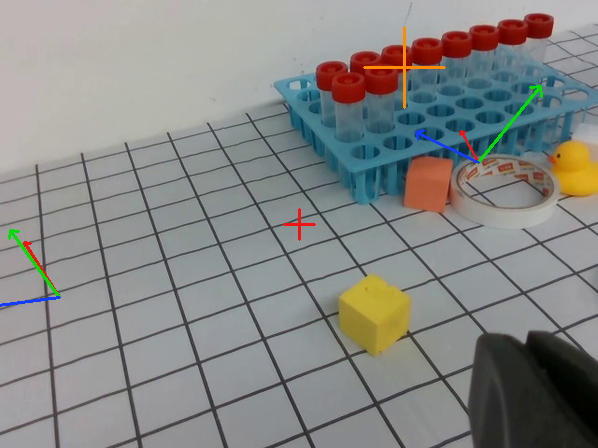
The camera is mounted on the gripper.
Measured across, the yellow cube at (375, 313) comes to 5.1 centimetres.
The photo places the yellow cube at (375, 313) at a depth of 37.4 centimetres.
